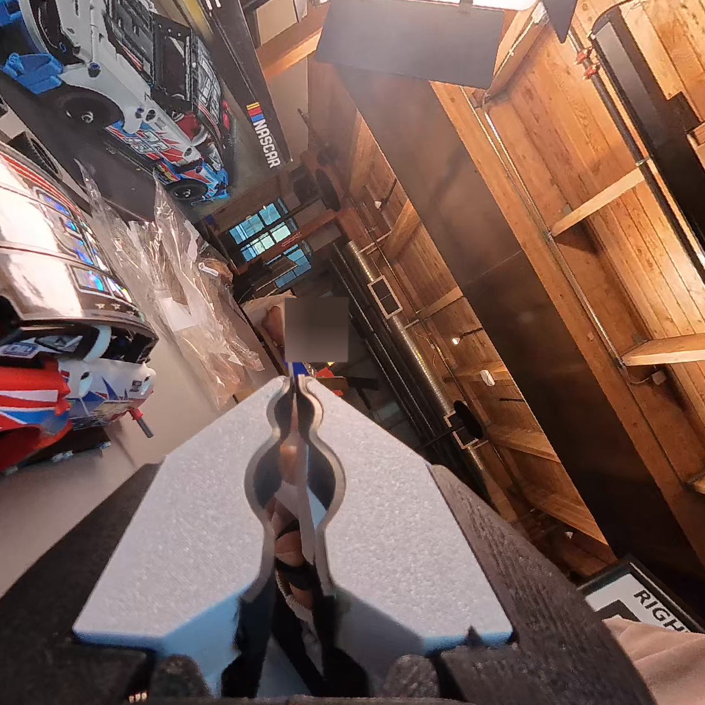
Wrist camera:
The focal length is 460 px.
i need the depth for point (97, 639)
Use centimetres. 5.4 cm.
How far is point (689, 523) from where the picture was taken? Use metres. 4.107 m.
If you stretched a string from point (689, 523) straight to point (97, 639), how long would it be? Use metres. 5.177 m.
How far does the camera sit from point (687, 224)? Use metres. 2.822 m.
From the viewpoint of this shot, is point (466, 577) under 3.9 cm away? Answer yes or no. No.
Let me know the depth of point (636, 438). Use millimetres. 4170 mm.
